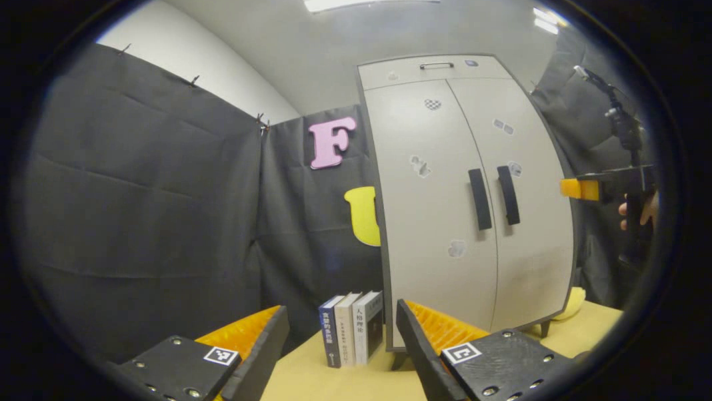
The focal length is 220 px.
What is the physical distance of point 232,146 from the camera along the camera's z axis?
3.297 ft

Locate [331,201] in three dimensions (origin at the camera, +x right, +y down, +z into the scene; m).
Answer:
(-0.128, 0.008, 1.087)

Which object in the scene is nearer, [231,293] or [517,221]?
[517,221]

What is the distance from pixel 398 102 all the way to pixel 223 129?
0.941 metres

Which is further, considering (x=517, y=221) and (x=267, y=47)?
(x=267, y=47)

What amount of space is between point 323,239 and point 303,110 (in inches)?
97.08

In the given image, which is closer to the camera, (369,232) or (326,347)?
(326,347)

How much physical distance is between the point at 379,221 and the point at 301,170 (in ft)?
2.610

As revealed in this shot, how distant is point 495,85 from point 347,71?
213.2 cm

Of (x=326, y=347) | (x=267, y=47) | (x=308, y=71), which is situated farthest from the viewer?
(x=308, y=71)

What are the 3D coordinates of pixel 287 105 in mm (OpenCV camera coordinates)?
(-844, -1356, 2333)

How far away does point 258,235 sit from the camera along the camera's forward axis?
110.3cm

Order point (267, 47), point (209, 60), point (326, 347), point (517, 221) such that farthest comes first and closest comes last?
point (267, 47)
point (209, 60)
point (326, 347)
point (517, 221)

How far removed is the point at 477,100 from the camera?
45.7 cm

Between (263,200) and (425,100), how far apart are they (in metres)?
0.997

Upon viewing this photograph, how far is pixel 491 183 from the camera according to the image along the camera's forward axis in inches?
16.70

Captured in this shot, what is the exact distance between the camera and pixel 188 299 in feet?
1.850

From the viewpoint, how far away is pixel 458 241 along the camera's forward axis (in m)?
0.433

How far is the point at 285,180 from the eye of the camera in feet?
3.830

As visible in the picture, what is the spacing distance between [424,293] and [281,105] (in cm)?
255.0

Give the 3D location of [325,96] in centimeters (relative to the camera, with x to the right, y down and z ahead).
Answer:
(-38.6, -156.5, 249.3)

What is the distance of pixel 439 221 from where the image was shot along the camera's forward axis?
1.494ft

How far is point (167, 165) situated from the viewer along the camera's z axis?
0.597 metres
